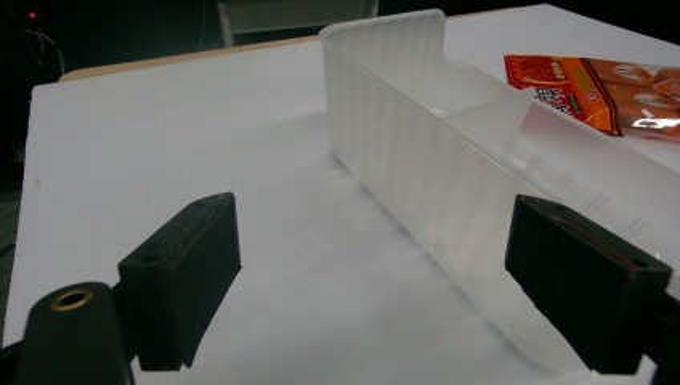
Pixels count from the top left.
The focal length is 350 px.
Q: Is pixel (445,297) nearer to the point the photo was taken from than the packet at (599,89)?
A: yep
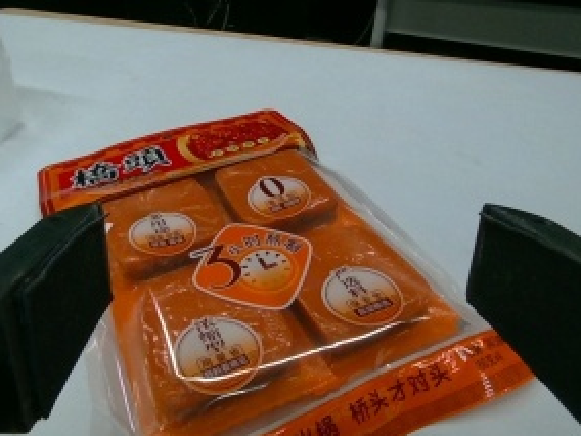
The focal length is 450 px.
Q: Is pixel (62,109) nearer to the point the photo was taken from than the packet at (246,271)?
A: nope
